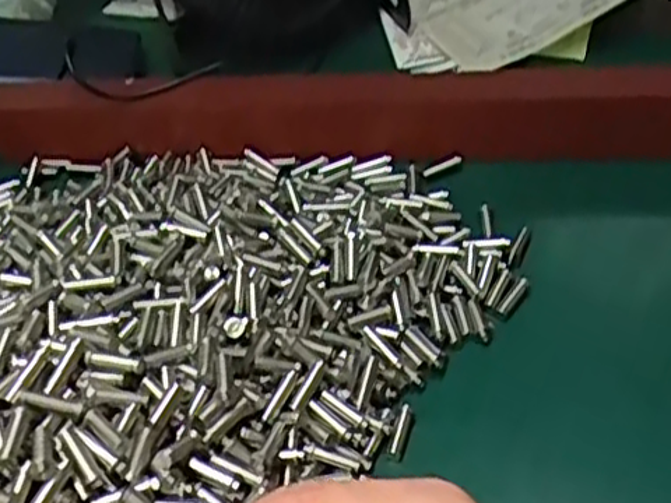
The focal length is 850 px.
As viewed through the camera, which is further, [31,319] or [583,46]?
[583,46]

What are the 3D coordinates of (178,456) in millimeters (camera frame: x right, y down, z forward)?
(-52, 67, 283)

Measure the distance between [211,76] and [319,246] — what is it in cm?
14.3

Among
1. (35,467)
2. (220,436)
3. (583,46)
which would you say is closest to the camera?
(35,467)

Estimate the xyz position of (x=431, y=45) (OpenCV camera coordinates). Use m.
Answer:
(0.056, -0.121, 0.497)

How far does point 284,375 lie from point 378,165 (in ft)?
0.48

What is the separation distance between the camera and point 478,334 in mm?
337

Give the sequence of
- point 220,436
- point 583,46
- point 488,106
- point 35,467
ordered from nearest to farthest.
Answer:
point 35,467, point 220,436, point 488,106, point 583,46

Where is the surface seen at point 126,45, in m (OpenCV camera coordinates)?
(-0.125, -0.124, 0.519)

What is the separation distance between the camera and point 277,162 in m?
0.43

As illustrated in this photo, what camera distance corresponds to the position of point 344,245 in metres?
0.35

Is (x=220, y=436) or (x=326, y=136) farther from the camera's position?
(x=326, y=136)

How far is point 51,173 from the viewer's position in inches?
18.12

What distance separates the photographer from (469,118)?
424 mm

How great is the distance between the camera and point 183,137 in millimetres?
450

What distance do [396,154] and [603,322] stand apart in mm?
195

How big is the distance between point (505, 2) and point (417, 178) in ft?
0.53

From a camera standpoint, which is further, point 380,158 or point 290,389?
point 380,158

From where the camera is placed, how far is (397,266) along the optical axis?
13.85 inches

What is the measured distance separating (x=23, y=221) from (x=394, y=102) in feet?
0.59

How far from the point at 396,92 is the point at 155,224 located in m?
0.14

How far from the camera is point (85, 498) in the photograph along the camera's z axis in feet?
0.88

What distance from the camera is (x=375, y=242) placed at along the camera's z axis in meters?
0.37
